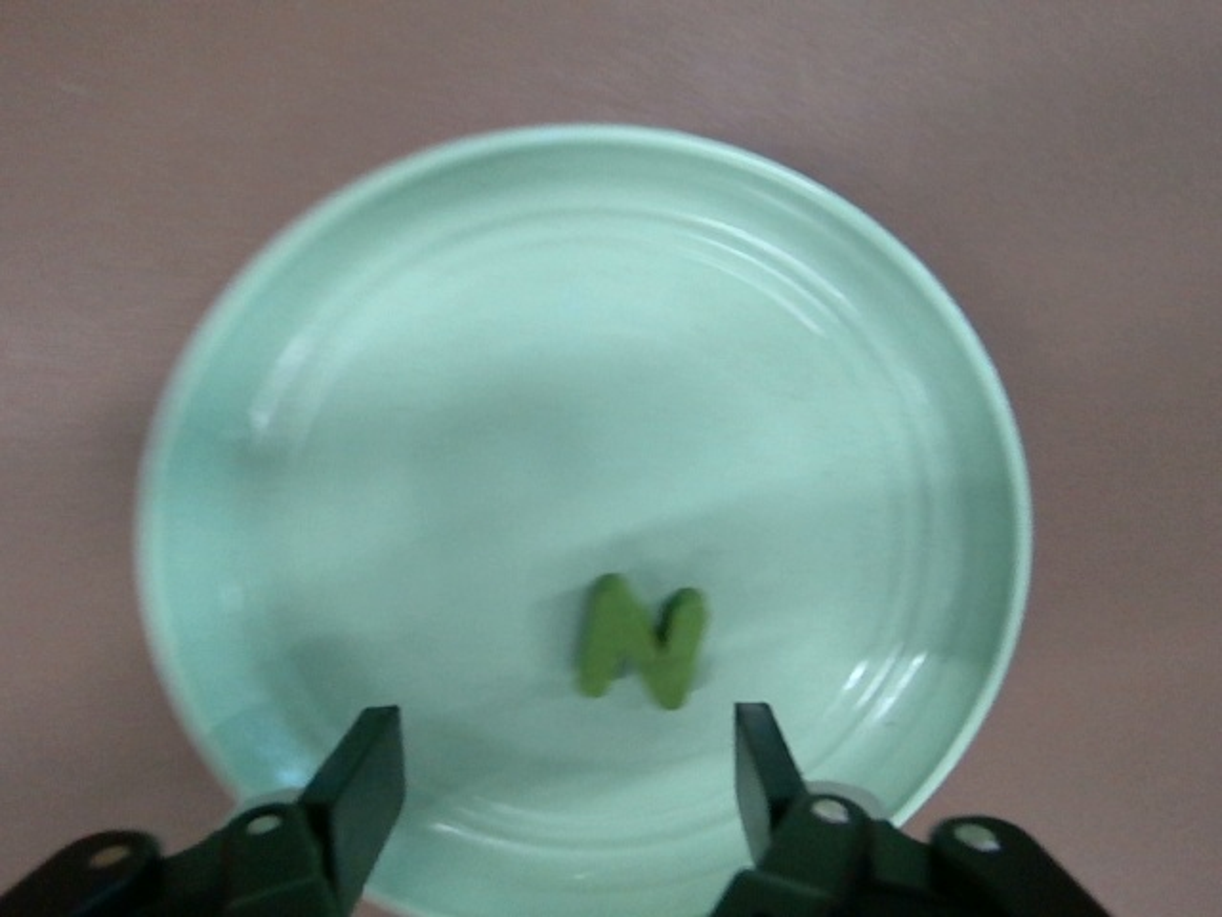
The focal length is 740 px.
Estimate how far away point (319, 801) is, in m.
0.117
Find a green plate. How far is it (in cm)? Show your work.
Pixel: (382, 344)
Edges: (138, 521), (1030, 521)
Size in the image = 1030 − 138 = 892 px
Actual size ≈ 19.5 cm
Distance = focal length × actual size ÷ size in the image = 740 × 19.5 ÷ 892 = 16.2 cm
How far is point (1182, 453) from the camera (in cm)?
19.0
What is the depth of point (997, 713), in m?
0.208
